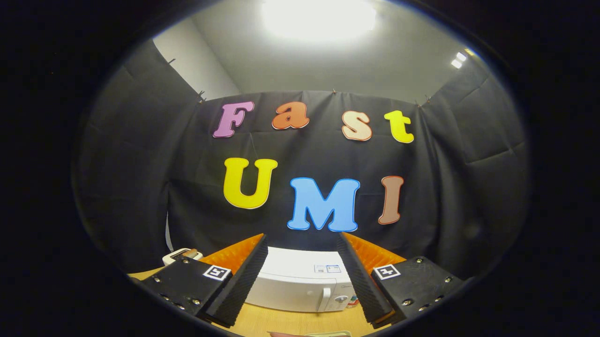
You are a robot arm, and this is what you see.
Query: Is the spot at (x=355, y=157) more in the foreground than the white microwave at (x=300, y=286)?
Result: no
